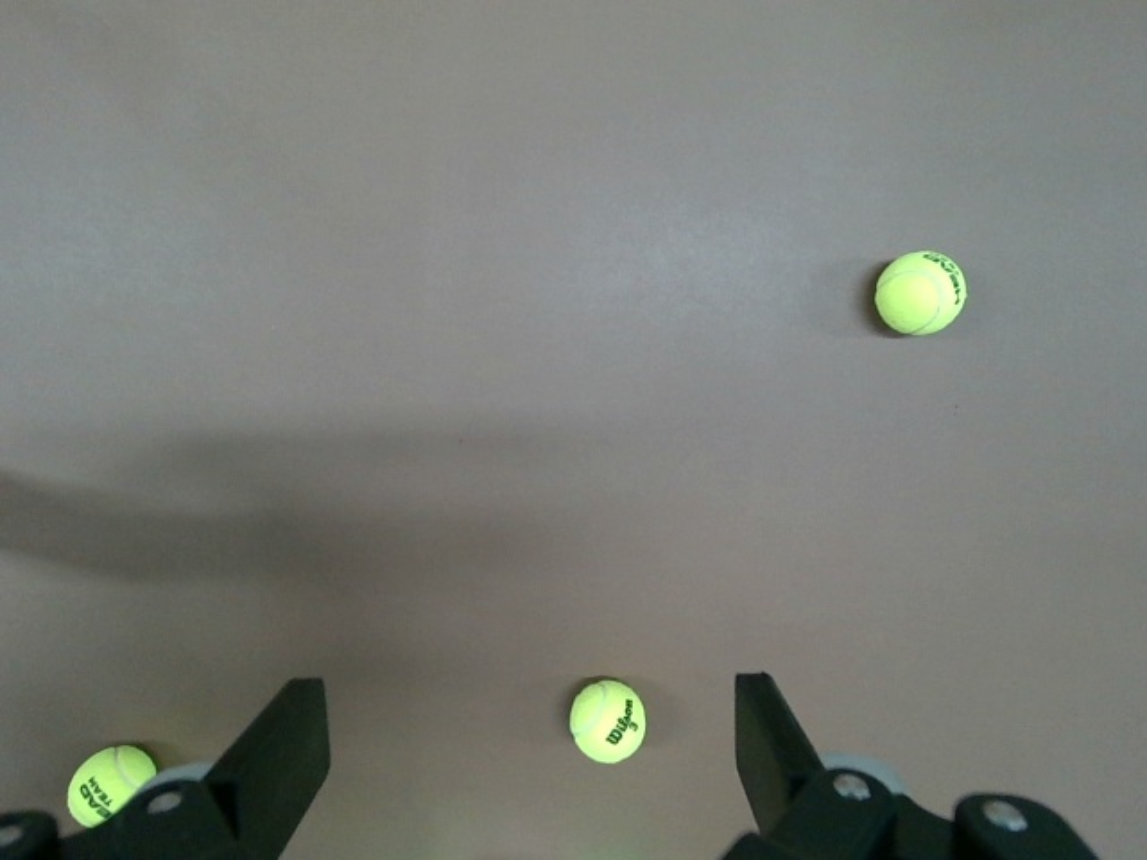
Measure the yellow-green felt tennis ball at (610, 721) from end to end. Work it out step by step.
Real size ≈ 6.4 cm
Edge pixels: (570, 721), (644, 721)
Size in pixels = 644 - 570 = 74 px
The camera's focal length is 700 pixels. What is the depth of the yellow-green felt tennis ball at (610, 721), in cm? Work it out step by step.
Distance from the camera = focal length · real size / size in pixels = 700 · 6.4 / 74 = 60.5 cm
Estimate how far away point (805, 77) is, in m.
0.56
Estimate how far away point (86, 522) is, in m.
0.63
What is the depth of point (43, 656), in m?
0.65
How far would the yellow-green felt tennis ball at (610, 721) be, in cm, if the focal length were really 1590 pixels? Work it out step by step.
Distance from the camera = focal length · real size / size in pixels = 1590 · 6.4 / 74 = 137.5 cm
